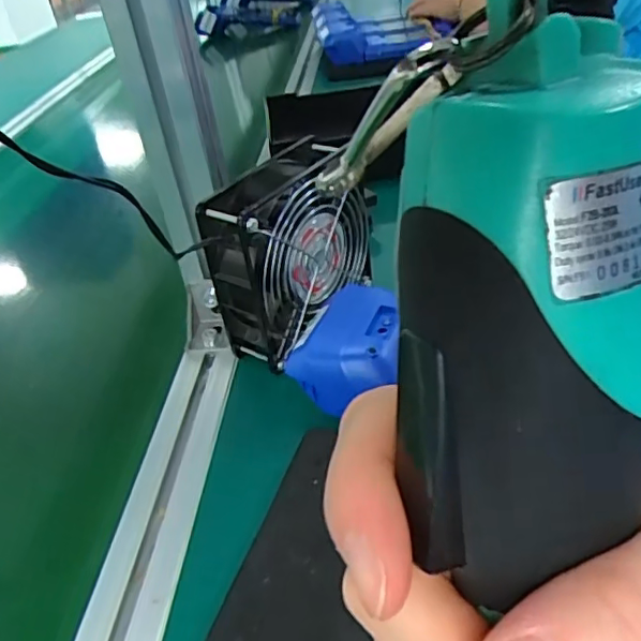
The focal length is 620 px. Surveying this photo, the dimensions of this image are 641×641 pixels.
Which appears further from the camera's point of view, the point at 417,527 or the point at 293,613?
the point at 293,613

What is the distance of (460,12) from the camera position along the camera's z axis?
992 millimetres

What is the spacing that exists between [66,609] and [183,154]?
0.758 metres

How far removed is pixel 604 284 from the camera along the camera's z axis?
87mm

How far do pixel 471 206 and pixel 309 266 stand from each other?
0.322m

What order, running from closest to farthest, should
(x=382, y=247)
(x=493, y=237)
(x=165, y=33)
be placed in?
(x=493, y=237)
(x=165, y=33)
(x=382, y=247)

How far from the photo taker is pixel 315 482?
32.7 cm

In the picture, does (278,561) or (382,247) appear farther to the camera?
(382,247)

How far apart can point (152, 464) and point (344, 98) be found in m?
0.484

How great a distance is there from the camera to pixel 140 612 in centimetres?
30.5

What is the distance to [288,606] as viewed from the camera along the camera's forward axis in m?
0.277

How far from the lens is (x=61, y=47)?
44.93 inches

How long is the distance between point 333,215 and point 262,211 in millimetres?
66

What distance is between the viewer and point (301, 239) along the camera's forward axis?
405mm

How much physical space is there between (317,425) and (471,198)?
0.941ft

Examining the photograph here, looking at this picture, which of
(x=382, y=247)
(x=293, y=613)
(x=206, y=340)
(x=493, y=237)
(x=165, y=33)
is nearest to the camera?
(x=493, y=237)

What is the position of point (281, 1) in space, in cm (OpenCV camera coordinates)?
(-8.2, -66.7, 130.6)

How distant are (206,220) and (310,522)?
0.595 ft

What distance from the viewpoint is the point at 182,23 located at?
0.367m

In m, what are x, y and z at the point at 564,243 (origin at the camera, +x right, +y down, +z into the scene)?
(0.033, -0.010, 0.085)

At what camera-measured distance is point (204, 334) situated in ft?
1.450

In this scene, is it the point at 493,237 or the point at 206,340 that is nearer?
the point at 493,237

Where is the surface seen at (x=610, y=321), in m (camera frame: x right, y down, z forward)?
(0.041, 0.000, 0.089)
